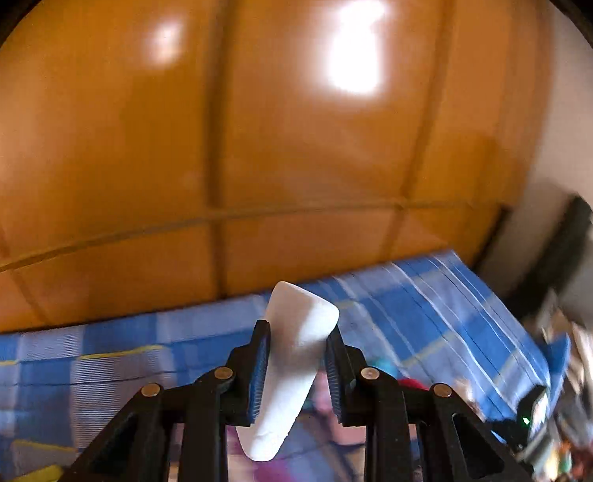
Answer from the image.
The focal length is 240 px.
Find the distance between point (384, 277) and the camera. In mm, please. Leave out the unit.

528

How far does point (146, 209) lie from the point of view of this shot in mm? Leave out the unit.

276

Does point (240, 164) lie beyond 100 mm of the camera? (Y/N)

Y

Need the closer of point (166, 208) and point (244, 285) to the camera.

point (166, 208)

Camera-to-point (457, 380) range in mm? Leave out the unit.

315

How far back from the lens is point (410, 106) in mm? Leave out the unit.

353

